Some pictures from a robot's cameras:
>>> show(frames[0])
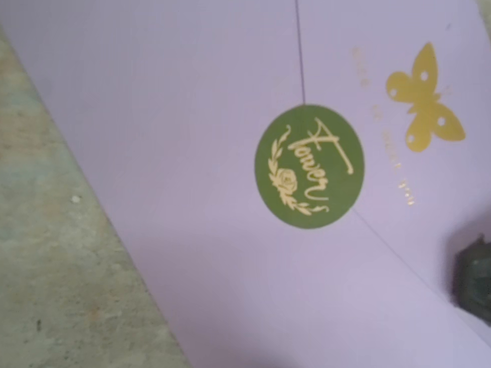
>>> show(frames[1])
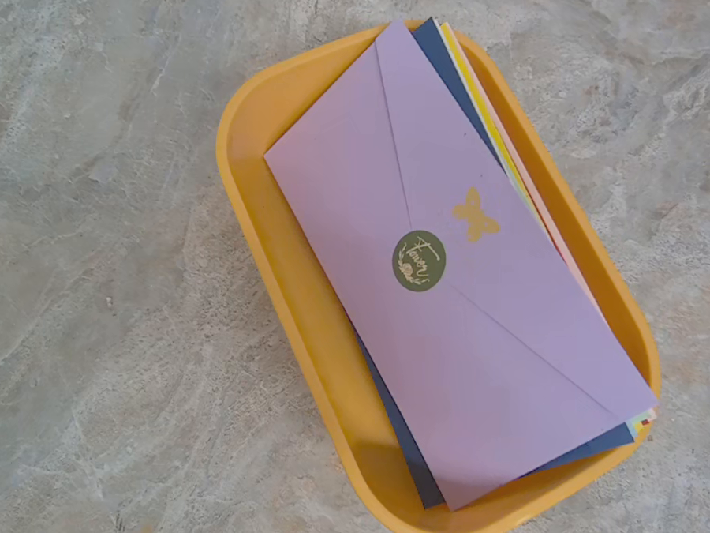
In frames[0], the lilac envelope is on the left.
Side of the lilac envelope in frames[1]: right.
